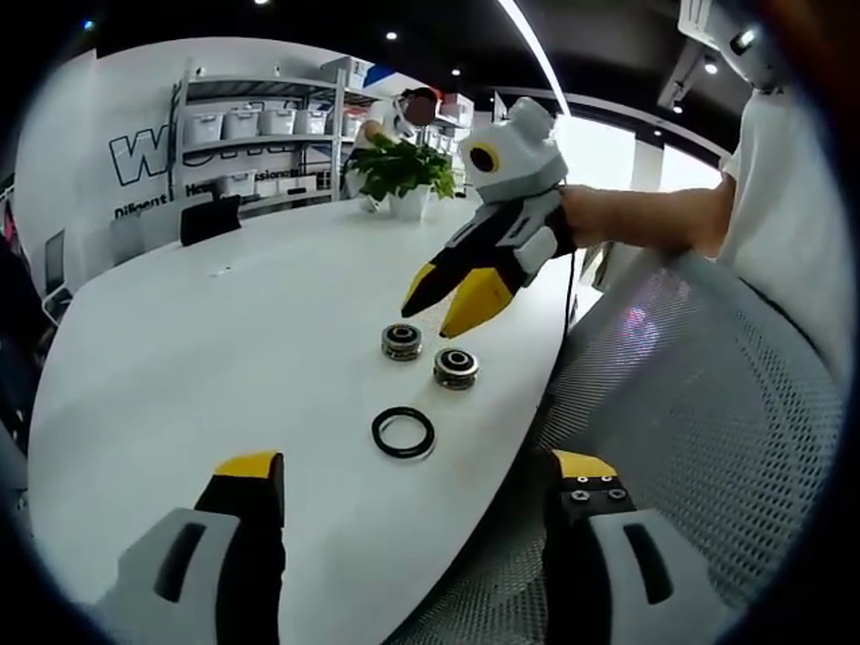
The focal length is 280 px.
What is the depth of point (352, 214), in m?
0.978
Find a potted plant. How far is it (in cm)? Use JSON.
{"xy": [401, 171], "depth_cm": 82.3}
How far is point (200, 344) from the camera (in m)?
0.267
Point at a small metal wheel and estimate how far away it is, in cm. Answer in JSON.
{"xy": [454, 366], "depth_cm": 25.6}
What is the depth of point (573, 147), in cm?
423.9
